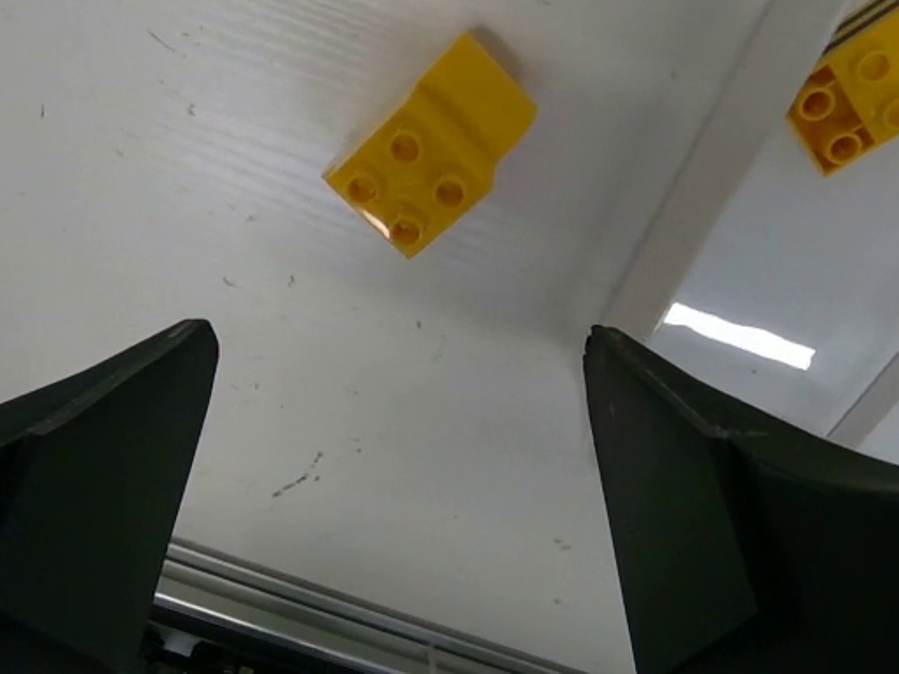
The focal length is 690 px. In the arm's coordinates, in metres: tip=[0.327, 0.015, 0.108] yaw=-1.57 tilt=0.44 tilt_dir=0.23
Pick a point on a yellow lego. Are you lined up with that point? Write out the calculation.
Yellow lego: pixel (412, 175)
Where the gripper would land: (414, 258)
Error right in the picture ≈ -0.001 m
Error up in the picture ≈ 0.023 m
Picture right, in the arm's axes = (cos(yaw), sin(yaw)) = (cos(-1.57), sin(-1.57)) = (0.001, -1.000)
Picture up, in the arm's axes = (-sin(yaw), cos(yaw)) = (1.000, 0.001)
Move = error right · picture right + error up · picture up = -0.001 · (0.001, -1.000) + 0.023 · (1.000, 0.001) = (0.023, 0.001) m
New position = tip + move = (0.327, 0.015) + (0.023, 0.001) = (0.350, 0.016) m
Length of the move = √(0.023² + 0.001²) = 0.023 m
Lined up (within 0.02 m)? 0.023 ≥ 0.02, so no
